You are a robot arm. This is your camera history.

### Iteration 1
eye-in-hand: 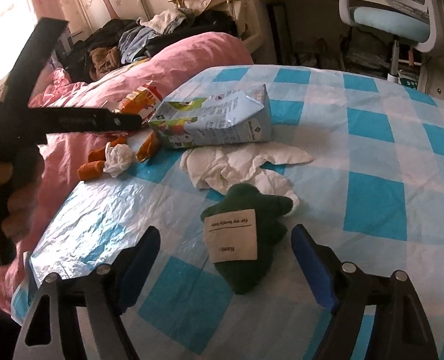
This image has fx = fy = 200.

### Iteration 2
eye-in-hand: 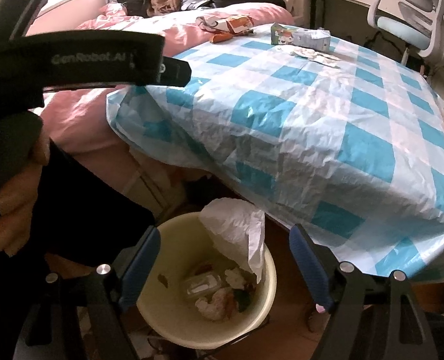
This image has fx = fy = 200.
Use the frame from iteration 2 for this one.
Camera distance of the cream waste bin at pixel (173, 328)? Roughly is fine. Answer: 24 centimeters
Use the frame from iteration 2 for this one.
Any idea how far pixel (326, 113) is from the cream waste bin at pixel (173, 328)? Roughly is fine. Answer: 35 centimeters
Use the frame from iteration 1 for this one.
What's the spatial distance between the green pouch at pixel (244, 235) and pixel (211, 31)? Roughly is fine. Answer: 73 centimeters
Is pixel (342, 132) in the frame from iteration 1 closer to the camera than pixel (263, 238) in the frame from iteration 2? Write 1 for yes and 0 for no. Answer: 1
